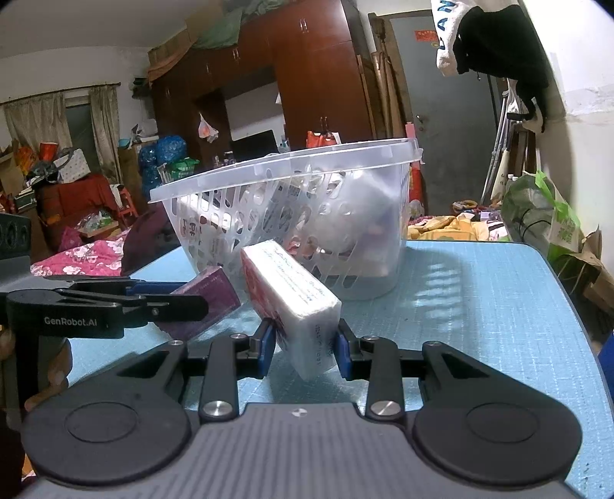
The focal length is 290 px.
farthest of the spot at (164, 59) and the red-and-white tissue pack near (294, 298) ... The spot at (164, 59)
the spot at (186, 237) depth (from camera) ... 31cm
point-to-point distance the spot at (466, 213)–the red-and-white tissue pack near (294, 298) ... 152cm
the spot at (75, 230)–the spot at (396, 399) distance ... 322cm
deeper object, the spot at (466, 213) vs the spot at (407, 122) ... The spot at (407, 122)
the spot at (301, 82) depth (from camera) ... 222cm
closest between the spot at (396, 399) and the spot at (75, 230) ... The spot at (396, 399)
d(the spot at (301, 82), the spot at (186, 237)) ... 245cm
